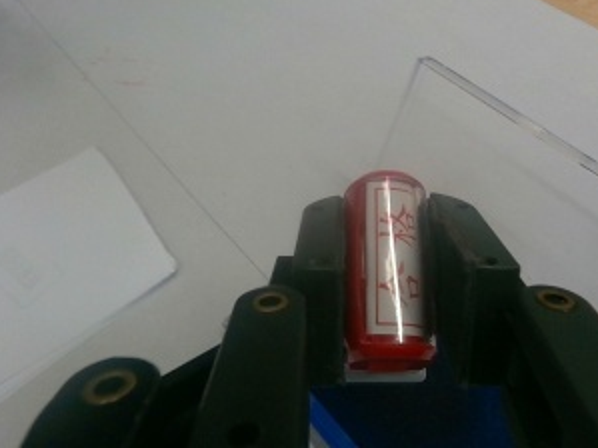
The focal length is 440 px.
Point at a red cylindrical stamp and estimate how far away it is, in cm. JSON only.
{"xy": [387, 333], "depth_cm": 8.7}
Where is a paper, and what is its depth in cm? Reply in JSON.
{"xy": [53, 255], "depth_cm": 22.4}
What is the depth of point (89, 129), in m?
0.27
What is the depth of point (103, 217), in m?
0.24
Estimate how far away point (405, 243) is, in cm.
9.5
